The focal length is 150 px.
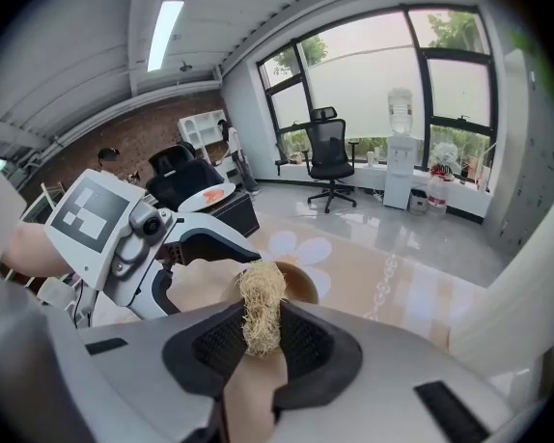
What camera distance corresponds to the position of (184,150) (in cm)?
95.1

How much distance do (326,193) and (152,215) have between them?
7.221 ft

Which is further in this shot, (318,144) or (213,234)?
(318,144)

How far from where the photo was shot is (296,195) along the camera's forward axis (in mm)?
2526

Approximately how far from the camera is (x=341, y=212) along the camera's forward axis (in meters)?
1.820

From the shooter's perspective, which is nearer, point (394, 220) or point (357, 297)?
point (357, 297)

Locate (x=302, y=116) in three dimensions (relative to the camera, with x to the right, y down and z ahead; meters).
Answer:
(0.480, -1.893, 2.315)

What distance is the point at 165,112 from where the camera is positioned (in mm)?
2081

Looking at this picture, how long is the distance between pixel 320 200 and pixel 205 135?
103.61 inches

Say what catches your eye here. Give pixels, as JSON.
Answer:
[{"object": "straw-coloured loofah scrubber", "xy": [262, 306]}]

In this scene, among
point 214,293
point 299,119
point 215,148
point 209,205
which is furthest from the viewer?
point 215,148

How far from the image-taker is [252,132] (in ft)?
9.529

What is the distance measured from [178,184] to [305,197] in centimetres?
188.3

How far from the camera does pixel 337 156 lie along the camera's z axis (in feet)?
5.959

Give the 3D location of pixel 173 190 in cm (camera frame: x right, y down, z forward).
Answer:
(-79.2, -24.7, 95.8)

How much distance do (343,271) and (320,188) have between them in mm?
2488

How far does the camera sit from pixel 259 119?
258.9 centimetres

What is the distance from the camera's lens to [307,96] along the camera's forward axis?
1.998 m
